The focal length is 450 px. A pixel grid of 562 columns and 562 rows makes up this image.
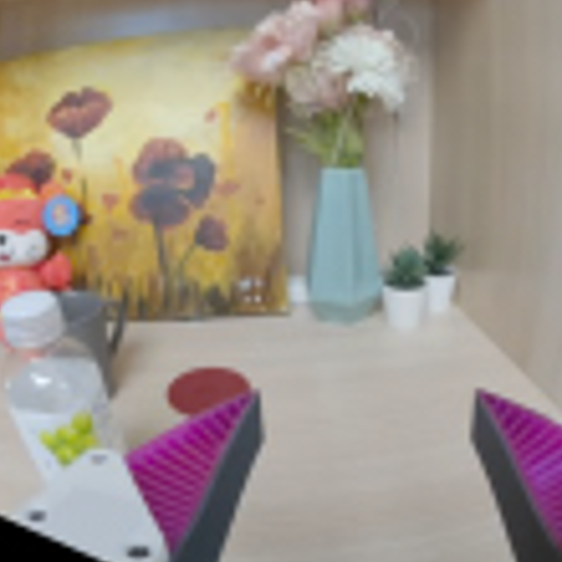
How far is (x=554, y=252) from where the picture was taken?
36.3 cm

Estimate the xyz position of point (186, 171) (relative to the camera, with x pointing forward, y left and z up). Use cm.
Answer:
(58.1, 13.0, 14.3)

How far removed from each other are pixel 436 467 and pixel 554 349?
16.7cm

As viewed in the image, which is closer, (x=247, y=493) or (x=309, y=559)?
(x=309, y=559)

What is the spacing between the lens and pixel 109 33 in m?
0.57

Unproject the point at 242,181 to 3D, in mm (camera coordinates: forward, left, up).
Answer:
(586, 53, 131)

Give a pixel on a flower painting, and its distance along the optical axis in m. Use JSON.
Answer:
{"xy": [125, 171], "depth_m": 0.578}

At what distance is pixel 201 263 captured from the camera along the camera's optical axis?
60.0 cm

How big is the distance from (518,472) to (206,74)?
23.45 inches

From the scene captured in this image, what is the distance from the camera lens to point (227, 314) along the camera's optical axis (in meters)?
0.61

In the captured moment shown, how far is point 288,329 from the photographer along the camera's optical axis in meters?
0.59

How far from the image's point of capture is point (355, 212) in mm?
532

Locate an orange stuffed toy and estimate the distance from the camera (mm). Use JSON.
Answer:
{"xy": [12, 258], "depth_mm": 493}

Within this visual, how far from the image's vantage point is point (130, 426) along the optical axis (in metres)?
0.40

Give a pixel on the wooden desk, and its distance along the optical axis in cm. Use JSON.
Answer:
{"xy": [349, 421], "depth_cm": 40.4}

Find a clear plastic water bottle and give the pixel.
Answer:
(53,421)

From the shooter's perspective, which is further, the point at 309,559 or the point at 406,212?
the point at 406,212

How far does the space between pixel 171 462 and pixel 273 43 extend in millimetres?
452

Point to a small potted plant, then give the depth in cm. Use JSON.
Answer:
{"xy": [421, 283], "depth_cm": 55.0}

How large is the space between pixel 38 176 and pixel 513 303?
0.66m

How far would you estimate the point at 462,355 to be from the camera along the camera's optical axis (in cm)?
49.2

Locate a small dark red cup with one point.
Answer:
(201, 401)

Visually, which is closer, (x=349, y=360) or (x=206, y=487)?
(x=206, y=487)
